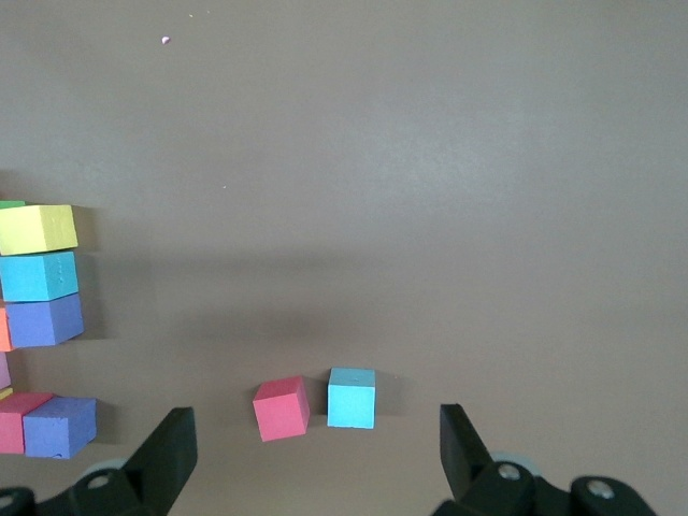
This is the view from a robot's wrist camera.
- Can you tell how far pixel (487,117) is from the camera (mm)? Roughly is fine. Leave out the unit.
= 539
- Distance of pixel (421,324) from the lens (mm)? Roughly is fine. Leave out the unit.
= 581
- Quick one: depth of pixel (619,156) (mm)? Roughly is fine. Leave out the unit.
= 540
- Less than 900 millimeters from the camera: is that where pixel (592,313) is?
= Yes
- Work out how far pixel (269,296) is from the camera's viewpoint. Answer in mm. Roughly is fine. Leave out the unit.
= 583
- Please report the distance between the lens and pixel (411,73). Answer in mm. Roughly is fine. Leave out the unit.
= 534
